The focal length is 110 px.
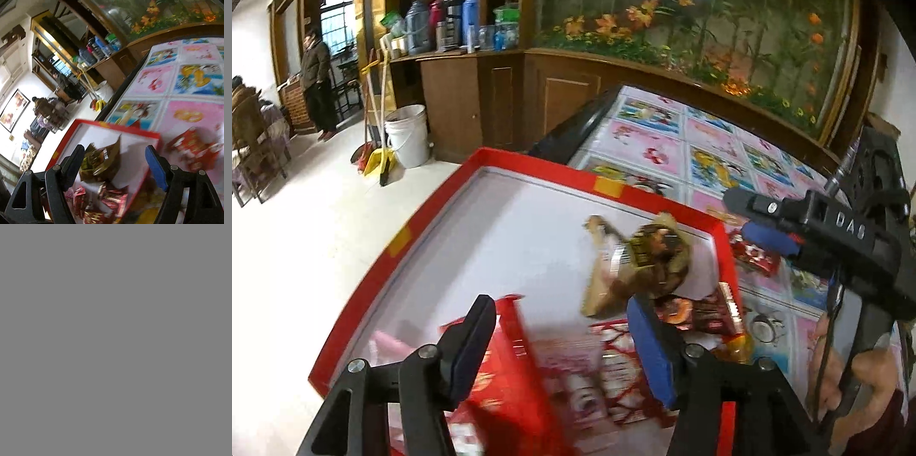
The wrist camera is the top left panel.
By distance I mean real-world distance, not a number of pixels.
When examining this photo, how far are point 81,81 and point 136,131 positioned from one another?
1988mm

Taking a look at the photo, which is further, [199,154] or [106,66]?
[106,66]

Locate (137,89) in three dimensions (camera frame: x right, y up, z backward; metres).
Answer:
(0.071, 0.063, -0.283)

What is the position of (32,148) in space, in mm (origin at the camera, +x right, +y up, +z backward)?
(-3079, -1334, -3042)

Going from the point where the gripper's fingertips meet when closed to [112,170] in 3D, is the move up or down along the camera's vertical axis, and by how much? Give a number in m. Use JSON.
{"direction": "down", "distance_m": 0.040}

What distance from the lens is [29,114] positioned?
141.66 inches

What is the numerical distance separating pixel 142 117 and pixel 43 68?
12.625 ft

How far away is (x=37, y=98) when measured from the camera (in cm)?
233.9

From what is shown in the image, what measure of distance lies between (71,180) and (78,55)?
77.49 inches

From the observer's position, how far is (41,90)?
13.138ft

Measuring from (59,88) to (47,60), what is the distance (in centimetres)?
126.9

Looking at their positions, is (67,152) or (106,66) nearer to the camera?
(67,152)

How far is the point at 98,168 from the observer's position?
0.434 ft

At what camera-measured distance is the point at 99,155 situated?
0.496ft

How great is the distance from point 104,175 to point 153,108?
15.3cm

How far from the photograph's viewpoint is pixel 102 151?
15.5 centimetres

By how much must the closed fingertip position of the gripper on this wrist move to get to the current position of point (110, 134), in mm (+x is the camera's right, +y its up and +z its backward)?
(-6, 0, -85)

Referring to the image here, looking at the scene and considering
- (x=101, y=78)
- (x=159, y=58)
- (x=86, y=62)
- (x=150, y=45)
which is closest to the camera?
(x=159, y=58)

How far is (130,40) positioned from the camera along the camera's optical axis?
3.539ft

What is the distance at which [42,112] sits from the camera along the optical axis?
2406 mm

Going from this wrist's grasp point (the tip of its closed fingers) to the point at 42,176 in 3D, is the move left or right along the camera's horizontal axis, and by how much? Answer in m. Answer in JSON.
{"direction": "left", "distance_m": 0.059}

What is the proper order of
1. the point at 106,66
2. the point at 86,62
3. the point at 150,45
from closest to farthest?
the point at 150,45, the point at 106,66, the point at 86,62

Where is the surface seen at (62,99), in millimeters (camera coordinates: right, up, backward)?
(-2053, 554, -4048)

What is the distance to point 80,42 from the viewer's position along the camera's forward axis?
5.576 ft

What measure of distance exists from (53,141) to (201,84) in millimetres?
3181

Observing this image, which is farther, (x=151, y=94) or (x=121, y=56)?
(x=121, y=56)

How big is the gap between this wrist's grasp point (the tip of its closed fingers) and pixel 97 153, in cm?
4.3
